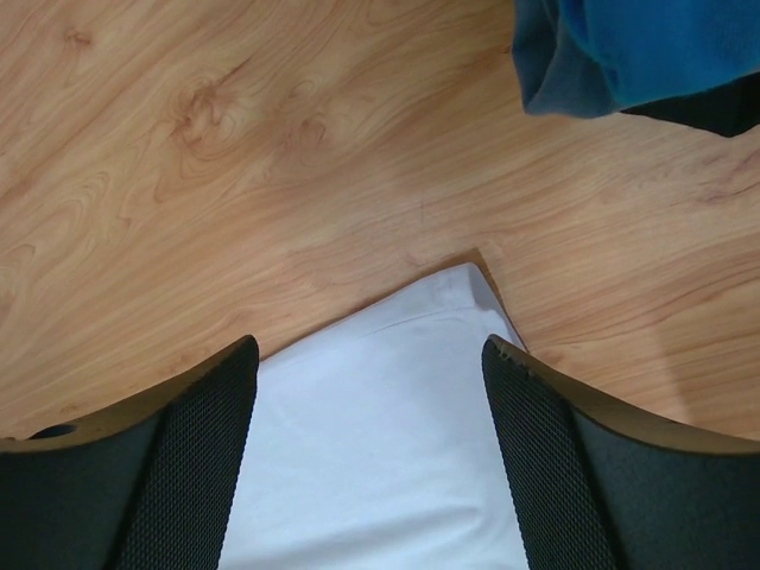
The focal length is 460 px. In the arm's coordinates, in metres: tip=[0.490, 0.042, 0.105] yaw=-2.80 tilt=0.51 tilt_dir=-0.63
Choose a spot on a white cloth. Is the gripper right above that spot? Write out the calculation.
White cloth: at (373, 468)
Where the gripper would land: (424, 254)
Gap right in the image ~ -0.027 m
Gap up in the image ~ -0.153 m
Image right, in the arm's axes = (cos(yaw), sin(yaw)) = (cos(-2.80), sin(-2.80)) = (-0.942, -0.335)
Image up, in the arm's axes = (-sin(yaw), cos(yaw)) = (0.335, -0.942)
Move = gap right * image right + gap up * image up = -0.027 * (-0.942, -0.335) + (-0.153) * (0.335, -0.942) = (-0.026, 0.153) m
Goal = tip + move = (0.490, 0.042) + (-0.026, 0.153) = (0.464, 0.195) m
Length of the move = sqrt((-0.026)**2 + 0.153**2) = 0.155 m
Lined up (within 0.02 m)? 0.155 >= 0.02, so no
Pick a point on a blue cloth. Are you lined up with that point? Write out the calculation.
Blue cloth: at (591, 58)
Where the gripper would land: (424, 254)
Gap right in the image ~ 0.050 m
Gap up in the image ~ 0.084 m
Image right, in the arm's axes = (cos(yaw), sin(yaw)) = (cos(-2.80), sin(-2.80)) = (-0.942, -0.335)
Image up, in the arm's axes = (-sin(yaw), cos(yaw)) = (0.335, -0.942)
Move = gap right * image right + gap up * image up = 0.050 * (-0.942, -0.335) + 0.084 * (0.335, -0.942) = (-0.019, -0.096) m
Goal = tip + move = (0.490, 0.042) + (-0.019, -0.096) = (0.471, -0.054) m
Length of the move = sqrt((-0.019)**2 + (-0.096)**2) = 0.098 m
Lined up (within 0.02 m)? 0.098 >= 0.02, so no
